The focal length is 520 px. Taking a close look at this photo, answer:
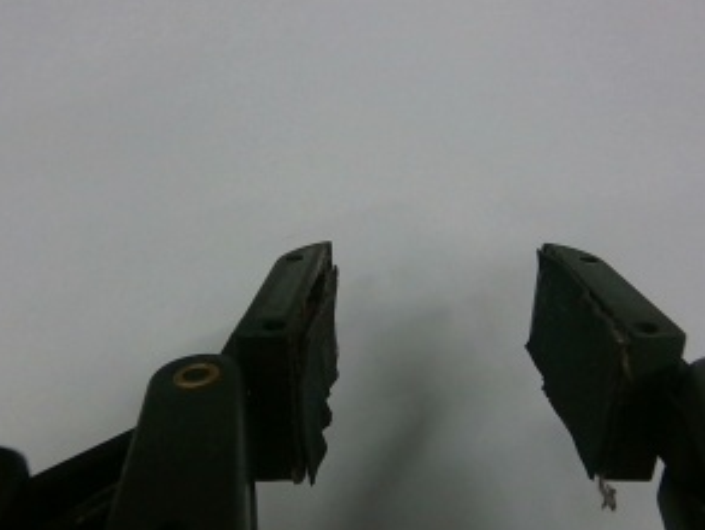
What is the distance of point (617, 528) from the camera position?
11.3cm

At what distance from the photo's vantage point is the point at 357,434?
13.1 centimetres

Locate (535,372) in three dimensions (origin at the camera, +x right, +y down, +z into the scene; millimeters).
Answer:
(48, 28, 134)

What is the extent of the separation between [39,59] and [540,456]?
240 mm

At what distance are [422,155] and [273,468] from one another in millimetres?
126

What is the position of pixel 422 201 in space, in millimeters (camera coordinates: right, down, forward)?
(23, -21, 168)

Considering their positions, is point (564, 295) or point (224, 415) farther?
point (564, 295)

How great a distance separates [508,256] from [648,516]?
76 mm

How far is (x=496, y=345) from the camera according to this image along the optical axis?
0.14 meters

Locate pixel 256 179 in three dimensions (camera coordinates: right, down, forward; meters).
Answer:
(-0.032, -0.029, 0.179)

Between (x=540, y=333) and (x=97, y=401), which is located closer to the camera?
(x=540, y=333)

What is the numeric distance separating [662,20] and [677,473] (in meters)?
0.21

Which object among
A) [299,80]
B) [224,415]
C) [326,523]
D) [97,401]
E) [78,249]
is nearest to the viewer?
[224,415]

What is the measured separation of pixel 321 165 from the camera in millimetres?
180

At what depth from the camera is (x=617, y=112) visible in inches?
7.15

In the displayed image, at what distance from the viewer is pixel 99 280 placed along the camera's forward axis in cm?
16.2

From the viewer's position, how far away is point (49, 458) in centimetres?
13.5

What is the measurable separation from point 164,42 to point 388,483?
196 millimetres

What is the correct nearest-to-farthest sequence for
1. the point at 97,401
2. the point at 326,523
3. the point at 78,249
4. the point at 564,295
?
the point at 564,295 < the point at 326,523 < the point at 97,401 < the point at 78,249

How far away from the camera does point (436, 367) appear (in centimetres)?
13.8

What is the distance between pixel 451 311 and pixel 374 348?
2.4 centimetres

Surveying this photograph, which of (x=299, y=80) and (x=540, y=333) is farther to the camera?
(x=299, y=80)

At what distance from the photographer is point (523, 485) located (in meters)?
0.12
